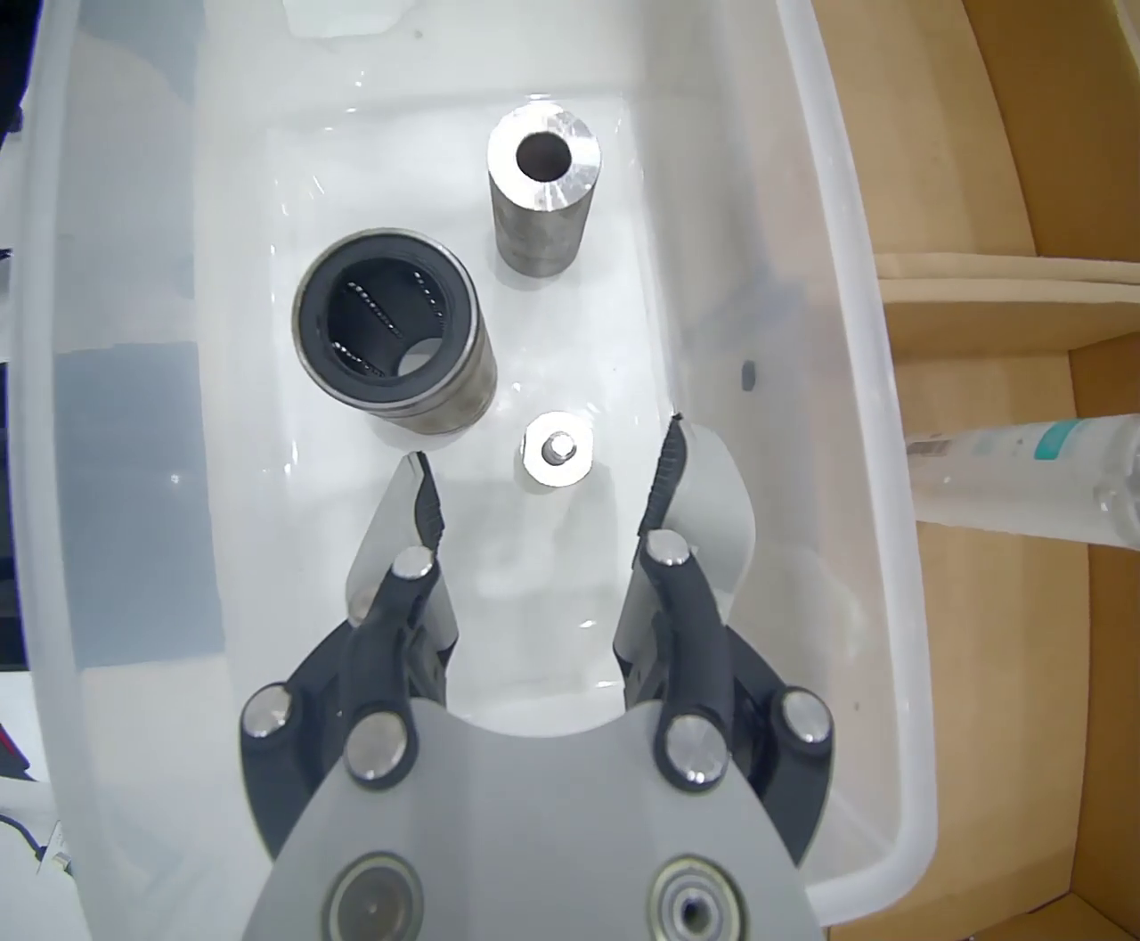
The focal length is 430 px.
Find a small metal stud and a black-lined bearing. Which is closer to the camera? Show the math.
Small metal stud: at (557, 462), depth ≈ 14.0 cm
Black-lined bearing: at (393, 349), depth ≈ 17.3 cm
Comparison: 14.0 < 17.3
Closer: small metal stud
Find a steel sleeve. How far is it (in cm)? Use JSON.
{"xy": [546, 192], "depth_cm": 13.9}
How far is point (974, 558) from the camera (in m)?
0.189
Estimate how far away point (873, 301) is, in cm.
9.2
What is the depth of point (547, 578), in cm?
18.5
